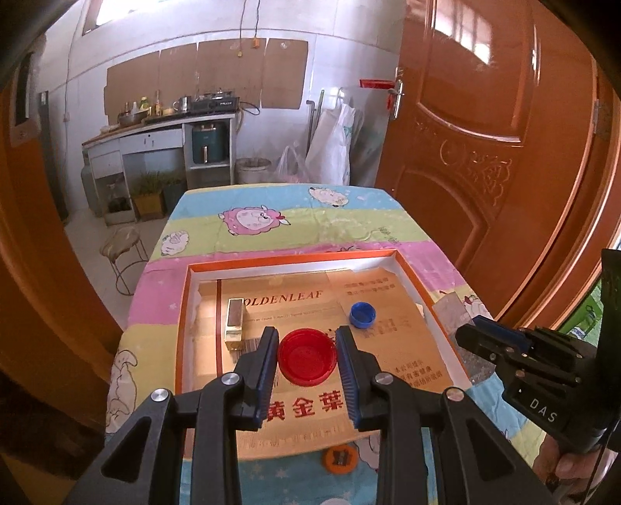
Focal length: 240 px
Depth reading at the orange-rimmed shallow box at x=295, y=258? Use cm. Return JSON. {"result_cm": 31.5}
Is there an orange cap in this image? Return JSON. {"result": true}
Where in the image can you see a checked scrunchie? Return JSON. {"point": null}
